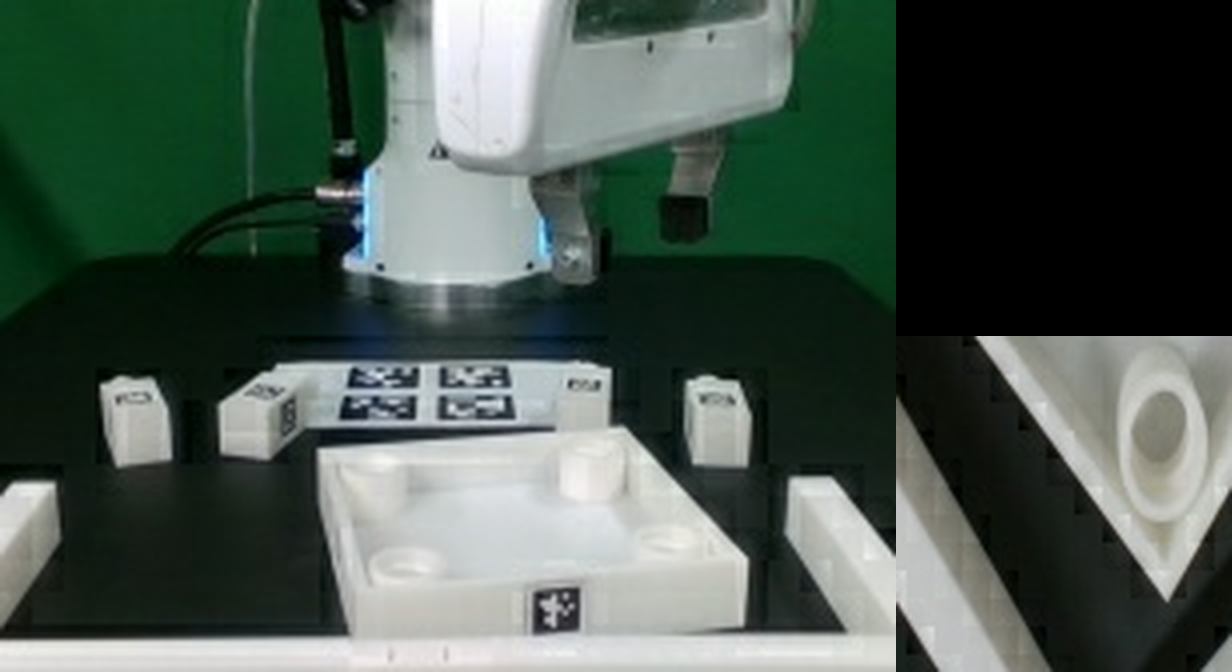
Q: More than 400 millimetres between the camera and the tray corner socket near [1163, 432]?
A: no
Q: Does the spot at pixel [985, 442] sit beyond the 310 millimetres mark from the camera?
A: no
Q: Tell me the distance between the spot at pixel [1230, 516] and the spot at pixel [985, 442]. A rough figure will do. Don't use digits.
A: one hundred six millimetres
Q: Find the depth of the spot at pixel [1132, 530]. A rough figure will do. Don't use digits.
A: two hundred ten millimetres
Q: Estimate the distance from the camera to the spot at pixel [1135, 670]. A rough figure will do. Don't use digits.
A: two hundred fifty-one millimetres
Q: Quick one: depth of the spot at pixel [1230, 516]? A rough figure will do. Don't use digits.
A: two hundred thirty-four millimetres
